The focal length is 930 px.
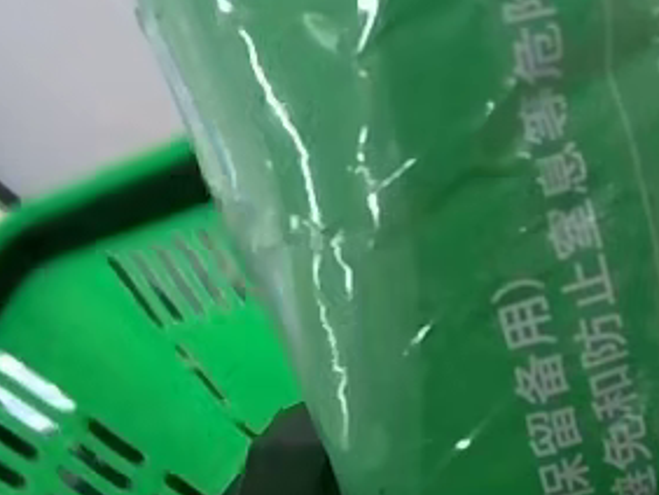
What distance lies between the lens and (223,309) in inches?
14.60

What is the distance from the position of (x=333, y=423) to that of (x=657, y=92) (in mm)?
31

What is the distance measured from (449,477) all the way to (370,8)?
0.101 ft

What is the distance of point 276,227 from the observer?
6.4cm

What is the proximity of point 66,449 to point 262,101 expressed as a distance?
1.156 ft

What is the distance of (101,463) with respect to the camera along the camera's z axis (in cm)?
39.4

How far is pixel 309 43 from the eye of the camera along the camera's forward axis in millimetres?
62

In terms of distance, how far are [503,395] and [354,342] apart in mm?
11

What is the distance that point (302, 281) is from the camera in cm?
6.4

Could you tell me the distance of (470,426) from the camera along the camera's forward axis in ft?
0.196

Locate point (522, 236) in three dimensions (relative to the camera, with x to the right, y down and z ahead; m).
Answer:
(0.012, -0.001, 0.058)

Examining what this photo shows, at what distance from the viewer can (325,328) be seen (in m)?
0.063

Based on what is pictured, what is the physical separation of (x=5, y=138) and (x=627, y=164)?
3.068ft

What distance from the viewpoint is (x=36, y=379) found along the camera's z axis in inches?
15.41

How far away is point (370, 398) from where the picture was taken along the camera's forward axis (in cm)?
6.2

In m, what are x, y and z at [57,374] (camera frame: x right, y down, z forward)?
(-0.110, 0.053, 0.395)

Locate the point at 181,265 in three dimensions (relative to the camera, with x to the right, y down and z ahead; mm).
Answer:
(-56, 8, 369)

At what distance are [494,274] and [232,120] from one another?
21 mm
